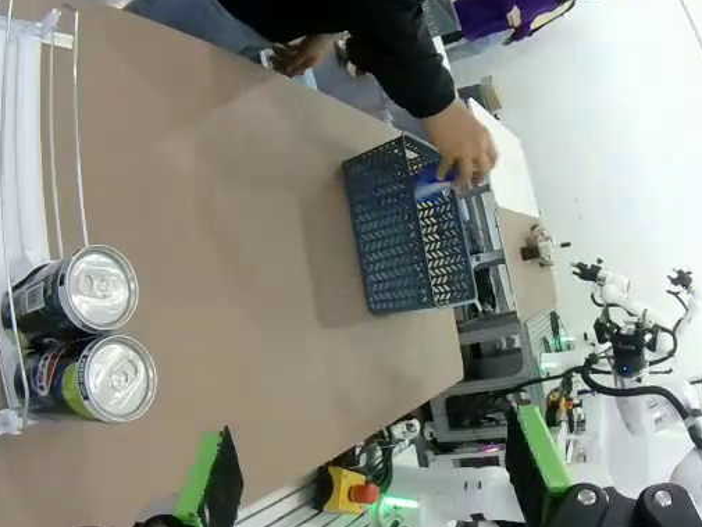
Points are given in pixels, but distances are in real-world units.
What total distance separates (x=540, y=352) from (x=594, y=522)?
314.7 centimetres

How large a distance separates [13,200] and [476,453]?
3055 millimetres

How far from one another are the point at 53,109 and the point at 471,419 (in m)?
3.100

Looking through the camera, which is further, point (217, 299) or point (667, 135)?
point (667, 135)

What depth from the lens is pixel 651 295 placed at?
3.754 meters

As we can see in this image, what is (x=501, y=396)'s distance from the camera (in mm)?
3026

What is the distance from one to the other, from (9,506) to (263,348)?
1.187ft

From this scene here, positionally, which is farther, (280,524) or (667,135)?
(667,135)

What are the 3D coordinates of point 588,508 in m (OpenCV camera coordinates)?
(0.050, 0.051, 0.089)

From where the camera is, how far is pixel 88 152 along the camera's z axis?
1.484 feet

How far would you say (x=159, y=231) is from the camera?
1.685 ft

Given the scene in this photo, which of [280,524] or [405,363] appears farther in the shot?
[405,363]

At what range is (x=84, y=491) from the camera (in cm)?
36.8

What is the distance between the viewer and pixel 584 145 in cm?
415.4

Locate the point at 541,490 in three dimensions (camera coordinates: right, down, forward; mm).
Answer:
(45, 54, 105)

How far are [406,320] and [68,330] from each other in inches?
29.18

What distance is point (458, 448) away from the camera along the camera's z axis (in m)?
3.038

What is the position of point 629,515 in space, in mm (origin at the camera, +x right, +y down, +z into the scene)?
(62, 55, 89)

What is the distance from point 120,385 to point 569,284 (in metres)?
4.342

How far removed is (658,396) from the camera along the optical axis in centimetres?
94.3

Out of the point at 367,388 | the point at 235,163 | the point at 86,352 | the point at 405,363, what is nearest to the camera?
the point at 86,352

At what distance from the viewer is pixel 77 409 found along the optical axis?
0.272m

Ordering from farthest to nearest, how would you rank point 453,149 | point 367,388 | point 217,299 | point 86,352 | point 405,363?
point 405,363 → point 367,388 → point 453,149 → point 217,299 → point 86,352
